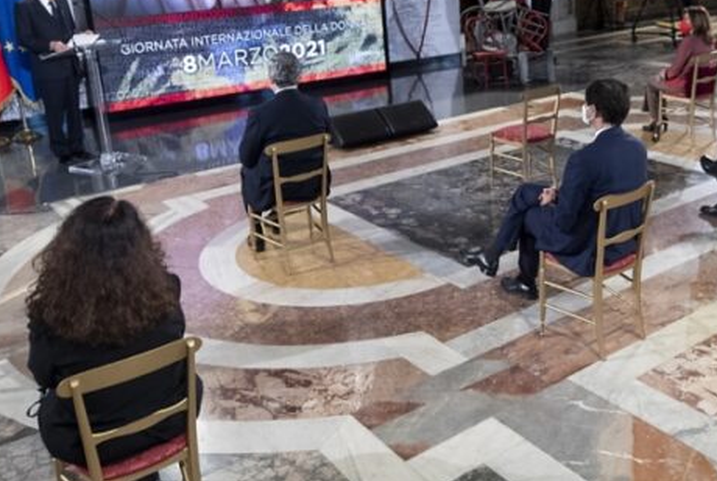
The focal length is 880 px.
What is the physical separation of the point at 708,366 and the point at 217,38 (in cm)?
668

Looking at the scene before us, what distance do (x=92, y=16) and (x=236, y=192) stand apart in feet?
9.73

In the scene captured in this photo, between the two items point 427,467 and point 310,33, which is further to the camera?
point 310,33

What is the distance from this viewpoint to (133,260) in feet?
8.75

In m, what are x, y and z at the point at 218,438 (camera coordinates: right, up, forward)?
(-0.51, -0.76, 3.56)

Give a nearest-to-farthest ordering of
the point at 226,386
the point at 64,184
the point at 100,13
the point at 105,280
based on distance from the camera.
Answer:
the point at 105,280 → the point at 226,386 → the point at 64,184 → the point at 100,13

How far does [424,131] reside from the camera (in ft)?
25.0

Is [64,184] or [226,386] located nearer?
[226,386]

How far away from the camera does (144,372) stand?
2506mm

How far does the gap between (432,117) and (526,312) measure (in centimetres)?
373

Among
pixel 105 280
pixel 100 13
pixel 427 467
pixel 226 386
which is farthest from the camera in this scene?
pixel 100 13

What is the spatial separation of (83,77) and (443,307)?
174 inches

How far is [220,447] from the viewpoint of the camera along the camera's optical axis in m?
3.50

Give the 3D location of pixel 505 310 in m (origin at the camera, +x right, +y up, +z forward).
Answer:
(0.74, -0.35, 4.34)

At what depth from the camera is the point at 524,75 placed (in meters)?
9.12

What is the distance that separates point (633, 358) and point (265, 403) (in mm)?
1569

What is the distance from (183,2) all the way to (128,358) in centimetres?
691

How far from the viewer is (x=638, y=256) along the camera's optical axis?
381 centimetres

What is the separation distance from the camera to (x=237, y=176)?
22.5ft

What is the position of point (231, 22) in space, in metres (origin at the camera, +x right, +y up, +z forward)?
(-1.23, 2.19, 9.13)

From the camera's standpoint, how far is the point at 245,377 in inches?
157

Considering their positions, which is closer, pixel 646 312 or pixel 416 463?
pixel 416 463

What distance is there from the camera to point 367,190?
6342mm
